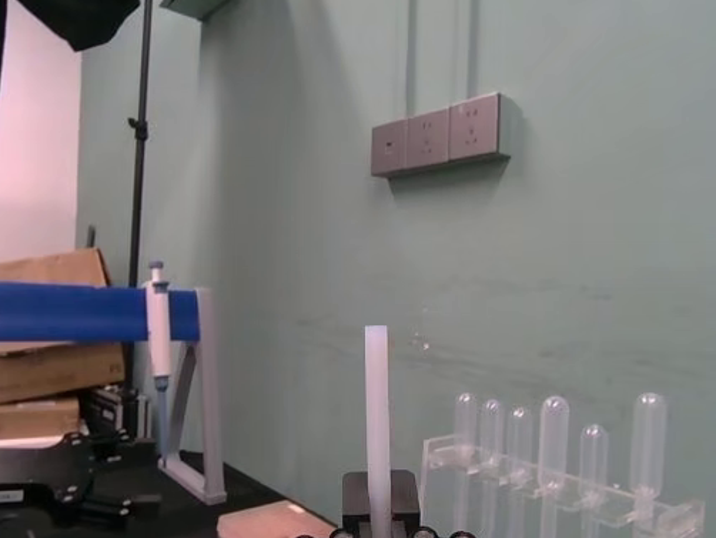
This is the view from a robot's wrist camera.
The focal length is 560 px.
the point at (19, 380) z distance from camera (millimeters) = 1697
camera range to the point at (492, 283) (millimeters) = 822
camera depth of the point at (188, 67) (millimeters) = 1652
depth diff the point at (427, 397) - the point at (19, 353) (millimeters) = -792
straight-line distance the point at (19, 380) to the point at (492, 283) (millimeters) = 1560
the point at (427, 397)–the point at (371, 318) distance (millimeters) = 182
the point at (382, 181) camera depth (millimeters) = 1008
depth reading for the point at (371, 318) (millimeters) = 1007
